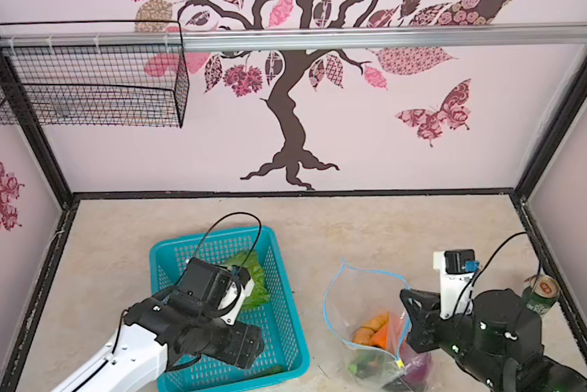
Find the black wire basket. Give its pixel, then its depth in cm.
(67, 73), 96.5 cm
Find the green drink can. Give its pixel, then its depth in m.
(542, 291), 0.921 m
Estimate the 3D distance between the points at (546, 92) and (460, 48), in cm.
26.0
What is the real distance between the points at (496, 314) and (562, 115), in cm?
74.8
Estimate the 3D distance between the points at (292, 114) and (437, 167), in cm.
41.0
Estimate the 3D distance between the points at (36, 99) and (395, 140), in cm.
83.4
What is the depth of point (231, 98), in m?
1.073
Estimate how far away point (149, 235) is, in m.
1.165
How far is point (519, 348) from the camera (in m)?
0.523
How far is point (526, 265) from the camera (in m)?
1.100
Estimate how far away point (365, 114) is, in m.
1.119
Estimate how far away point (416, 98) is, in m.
1.082
